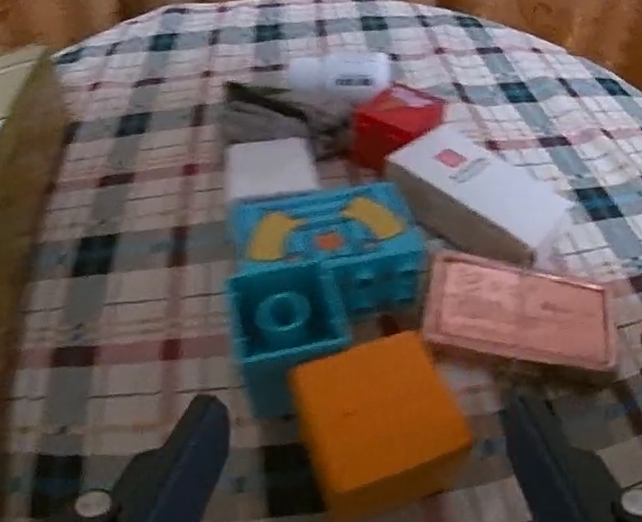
> Based on this photo, what's the distance between the spot at pixel (361, 113) and the spot at pixel (244, 322)?
a) 12.6 centimetres
b) 24.0 centimetres
a
> distance camera the spot at pixel (601, 12)
a) 17.2 centimetres
b) 25.0 centimetres
c) 36.5 centimetres
d) 53.2 centimetres
d
> distance camera the spot at pixel (61, 254)
a) 11.5 centimetres
b) 21.5 centimetres
b
> Is the spot at pixel (617, 396) more distant from the camera than 30 centimetres?
a) Yes
b) No
b
> Could you check if the spot at pixel (481, 211) is closer to the camera than 40 centimetres?
a) Yes
b) No
a
